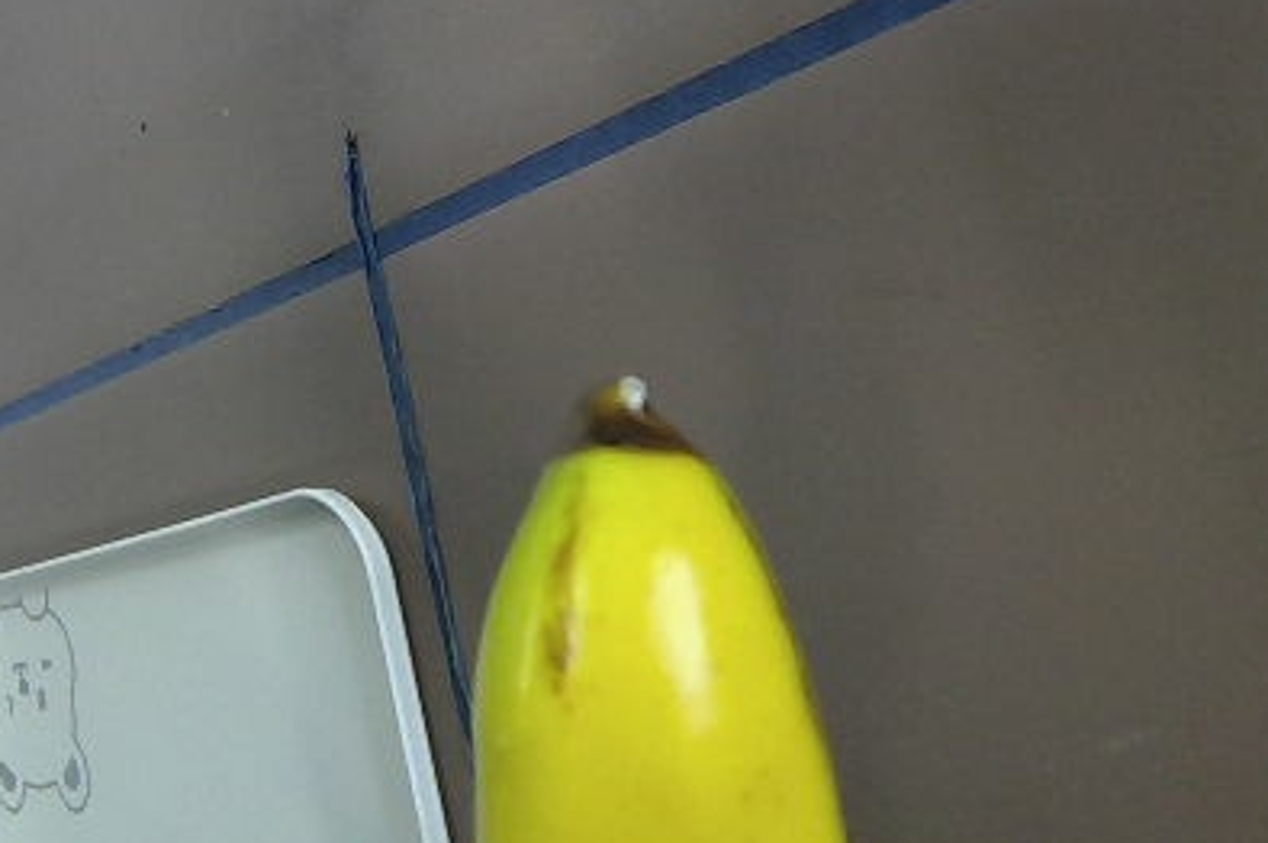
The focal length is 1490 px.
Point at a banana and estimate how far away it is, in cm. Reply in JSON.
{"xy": [661, 831], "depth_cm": 12.7}
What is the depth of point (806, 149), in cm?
36.7
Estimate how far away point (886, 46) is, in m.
0.349
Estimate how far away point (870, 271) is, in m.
0.356
